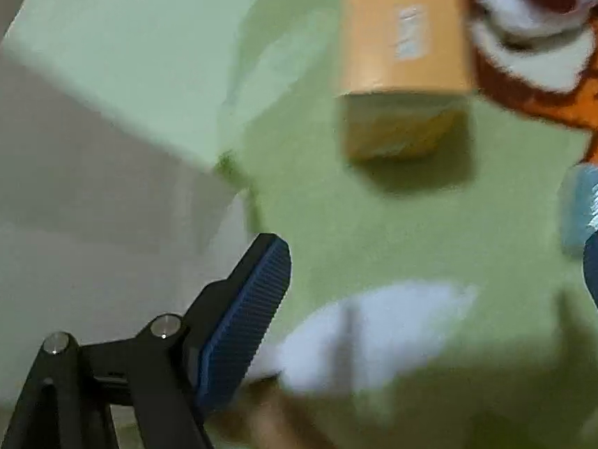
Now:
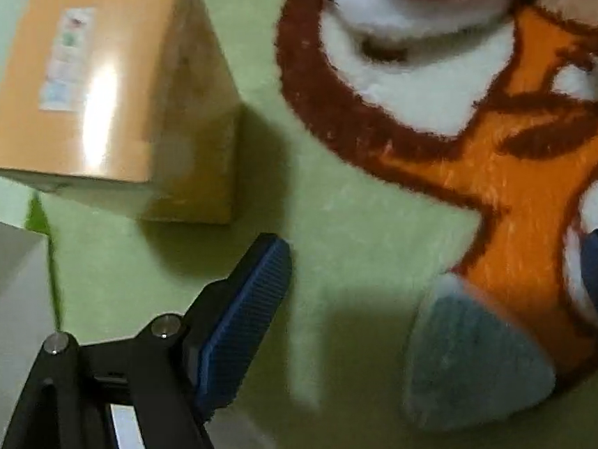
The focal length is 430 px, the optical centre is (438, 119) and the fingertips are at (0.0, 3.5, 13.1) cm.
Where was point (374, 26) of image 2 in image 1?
[519, 30]
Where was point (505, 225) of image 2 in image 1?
out of view
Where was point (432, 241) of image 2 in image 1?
[565, 149]
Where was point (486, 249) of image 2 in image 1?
[596, 150]
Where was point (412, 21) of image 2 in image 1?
[539, 26]
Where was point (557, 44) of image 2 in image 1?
out of view
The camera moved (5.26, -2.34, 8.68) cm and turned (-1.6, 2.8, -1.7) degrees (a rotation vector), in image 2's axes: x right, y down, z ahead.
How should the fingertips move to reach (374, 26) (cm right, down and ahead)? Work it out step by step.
Match in image 1: (519, 30)
Lens distortion: small
With the camera's turn undone = (519, 30) rotated by (1.6, -2.8, 1.7) degrees = (501, 20)
Parallax in x = 501 - 374 = 127 px
Pixels from centre = 501 - 438 = 63 px
Depth = (focal length × move right - pixels from centre × move ahead) / parallax = (430 × 5.26 - 63 × 8.68) / 127 = (2261.8 - 546.84) / 127 = 1714.96 / 127 = 13.5 cm
Right of the camera = (x - centre x) × depth / focal length = (374 - 438) × 13.5 / 430 = -2.0 cm
Down from the camera = (y - centre y) × depth / focal length = (26 - 119) × 13.5 / 430 = -2.9 cm
Offset = (right, down, depth) - fingertips = (-2.0, -2.9, 13.5) - (0.0, 3.5, 13.1) = (-2.0, -6.4, 0.4) cm
Between the fingers? no
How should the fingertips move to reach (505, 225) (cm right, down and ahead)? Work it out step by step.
Match in image 1: out of view, so can't triangulate
Depth ≈ 11.7 cm
Right of the camera = (x - centre x) × depth / focal length = (505 - 438) × 11.7 / 430 = 1.8 cm
Down from the camera = (y - centre y) × depth / focal length = (225 - 119) × 11.7 / 430 = 2.9 cm
Offset = (right, down, depth) - fingertips = (1.8, 2.9, 11.7) - (0.0, 3.5, 13.1) = (1.8, -0.6, -1.4) cm
Between the fingers? yes
